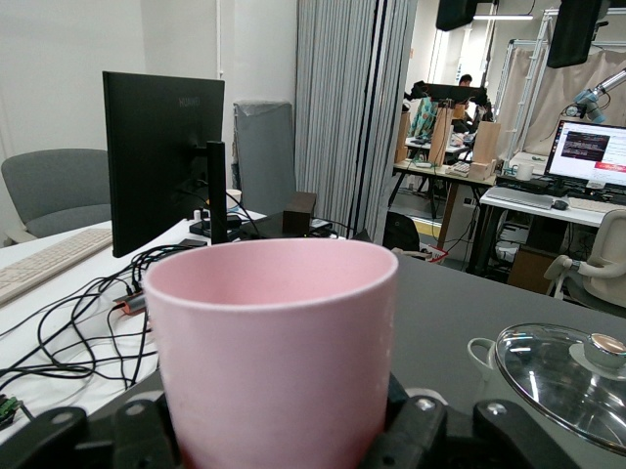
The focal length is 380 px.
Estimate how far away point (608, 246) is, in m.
1.544
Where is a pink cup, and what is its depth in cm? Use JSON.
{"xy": [275, 327], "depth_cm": 8.4}
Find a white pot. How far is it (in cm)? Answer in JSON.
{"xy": [563, 373], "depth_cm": 48.3}
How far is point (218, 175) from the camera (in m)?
0.889
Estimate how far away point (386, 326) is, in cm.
10.4
